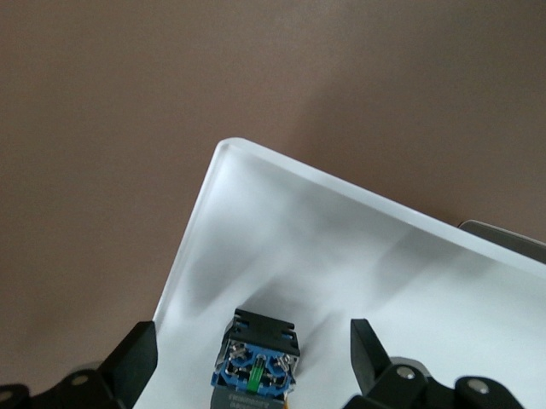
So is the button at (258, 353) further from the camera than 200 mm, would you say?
no

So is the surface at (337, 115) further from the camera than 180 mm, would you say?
yes

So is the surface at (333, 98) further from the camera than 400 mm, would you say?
no

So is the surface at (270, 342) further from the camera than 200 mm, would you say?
no

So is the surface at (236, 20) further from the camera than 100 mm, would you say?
yes

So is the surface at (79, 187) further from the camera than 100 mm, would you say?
yes

